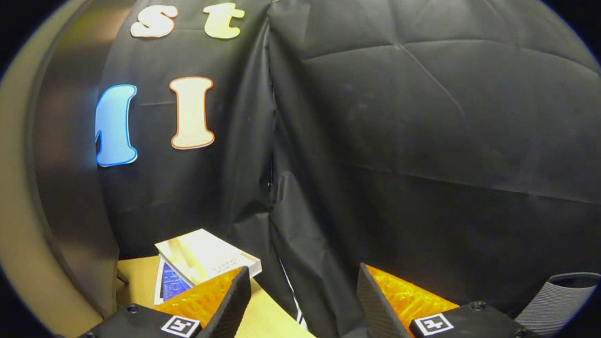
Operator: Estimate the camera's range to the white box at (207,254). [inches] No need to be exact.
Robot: 18 in.
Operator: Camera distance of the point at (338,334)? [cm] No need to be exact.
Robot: 66 cm.
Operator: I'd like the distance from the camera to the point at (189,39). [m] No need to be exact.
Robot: 0.61 m.
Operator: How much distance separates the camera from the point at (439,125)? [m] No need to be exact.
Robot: 0.39 m.
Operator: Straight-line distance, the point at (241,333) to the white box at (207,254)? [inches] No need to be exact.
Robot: 9 in.
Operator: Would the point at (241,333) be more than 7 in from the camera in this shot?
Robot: Yep.
